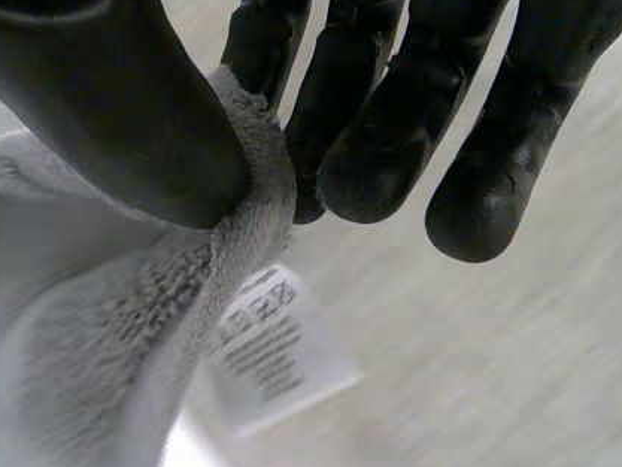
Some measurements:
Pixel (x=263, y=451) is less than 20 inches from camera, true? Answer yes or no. no
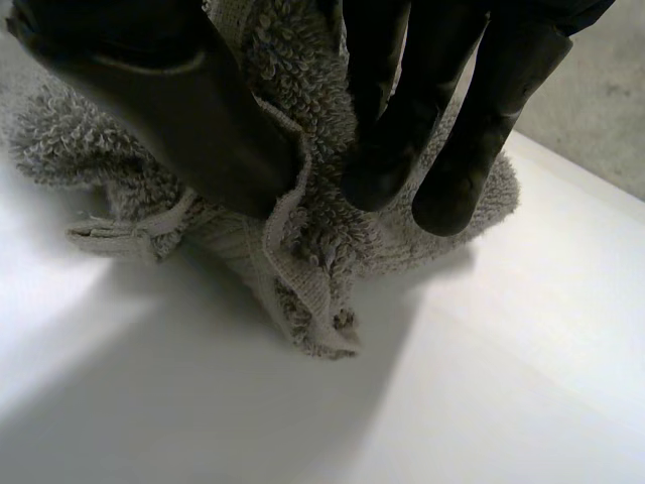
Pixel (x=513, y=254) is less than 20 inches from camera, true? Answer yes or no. yes
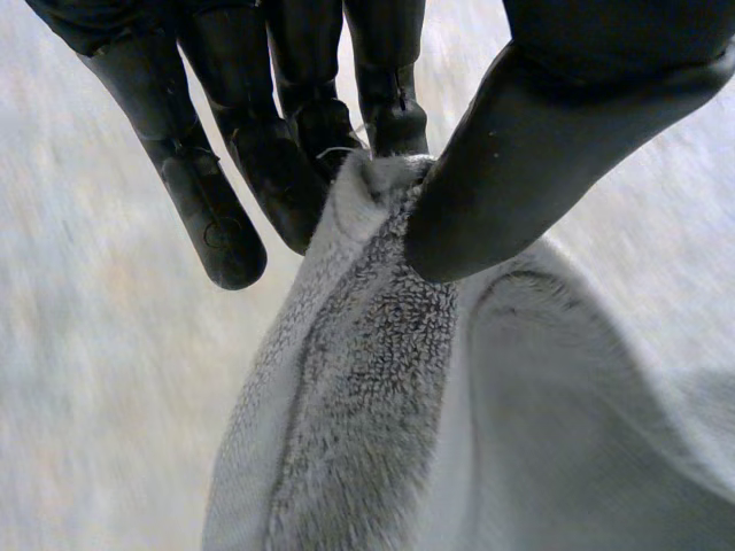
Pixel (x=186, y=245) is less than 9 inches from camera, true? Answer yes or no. no
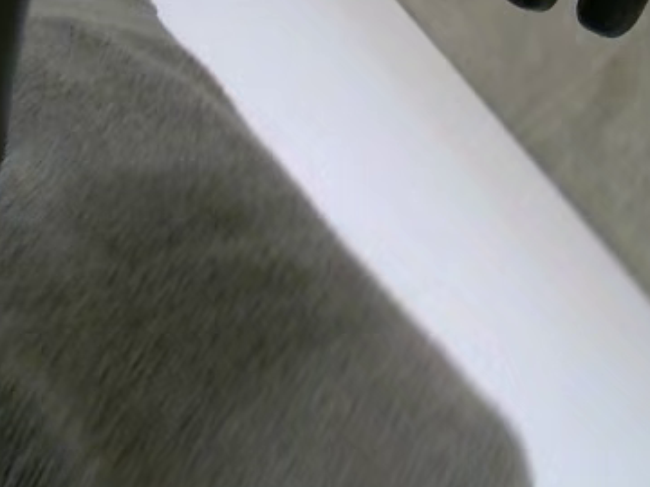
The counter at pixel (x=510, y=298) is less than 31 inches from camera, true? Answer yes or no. yes
